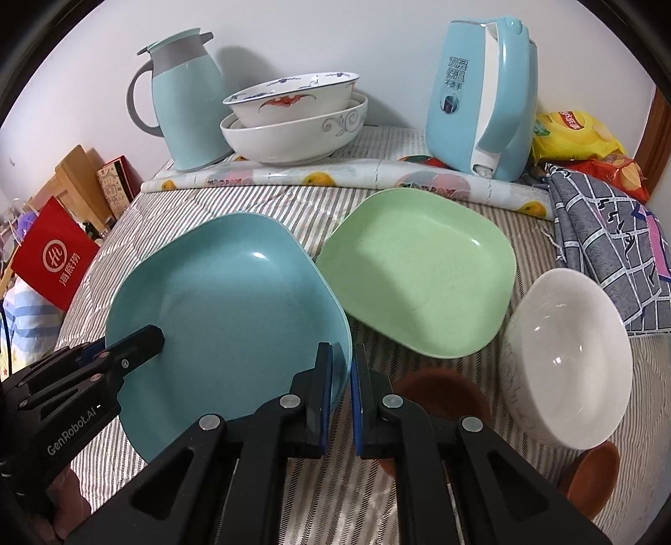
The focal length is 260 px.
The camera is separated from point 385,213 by 23.3 cm.
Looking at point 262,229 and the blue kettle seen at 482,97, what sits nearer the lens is point 262,229.
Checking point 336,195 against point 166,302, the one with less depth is point 166,302.
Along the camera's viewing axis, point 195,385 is 12.1 cm out.
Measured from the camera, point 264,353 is 13.1 cm away.
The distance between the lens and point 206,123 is 29.3 cm.
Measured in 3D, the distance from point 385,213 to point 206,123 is 30.7 cm.
